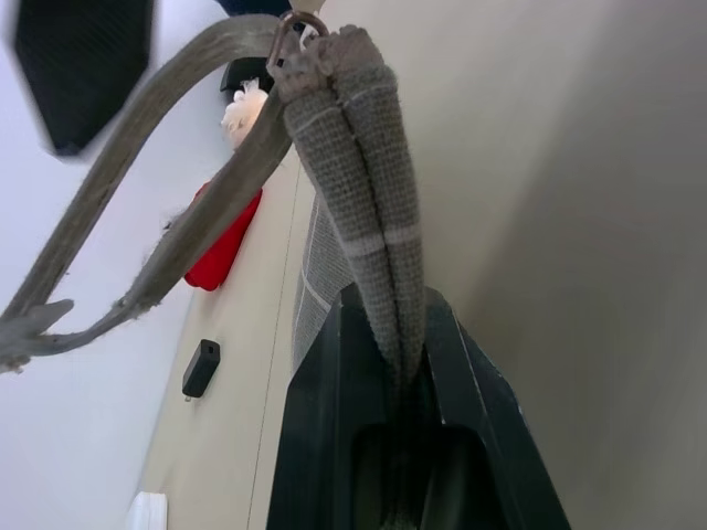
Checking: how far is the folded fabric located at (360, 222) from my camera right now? 61 mm
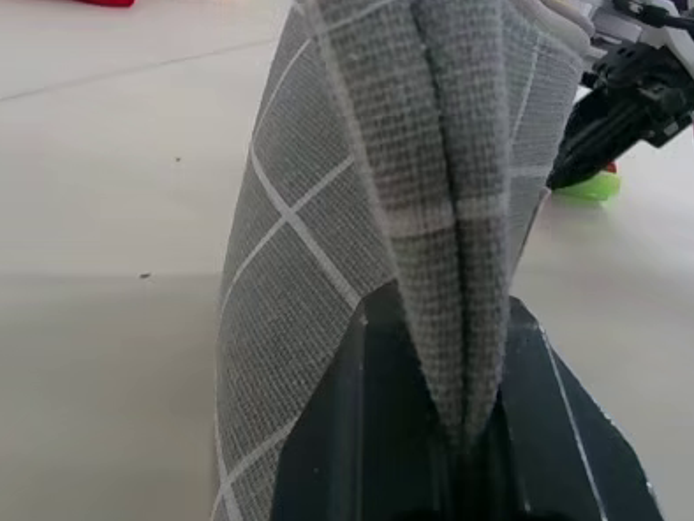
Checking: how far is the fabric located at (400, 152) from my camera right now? 63 mm
